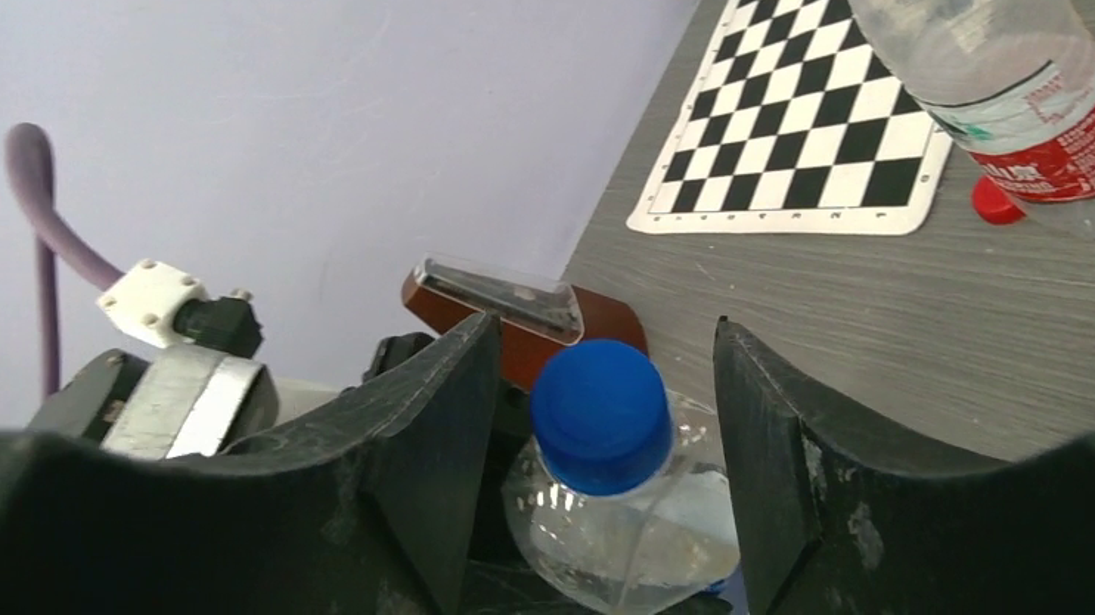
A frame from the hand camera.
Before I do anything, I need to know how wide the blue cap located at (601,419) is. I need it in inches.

1.1 in

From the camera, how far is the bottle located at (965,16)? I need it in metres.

0.222 m

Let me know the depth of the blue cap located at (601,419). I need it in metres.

0.134 m

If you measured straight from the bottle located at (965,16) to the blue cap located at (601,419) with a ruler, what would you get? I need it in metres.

0.194 m

